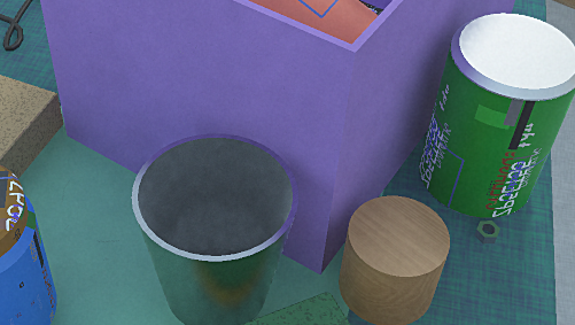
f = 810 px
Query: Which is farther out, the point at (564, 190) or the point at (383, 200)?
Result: point at (564, 190)
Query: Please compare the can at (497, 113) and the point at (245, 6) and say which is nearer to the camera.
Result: point at (245, 6)
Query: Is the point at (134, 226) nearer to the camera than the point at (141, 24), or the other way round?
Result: point at (141, 24)
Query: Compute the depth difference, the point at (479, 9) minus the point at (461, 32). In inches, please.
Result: 2.9
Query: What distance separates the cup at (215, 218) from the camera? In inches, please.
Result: 18.6
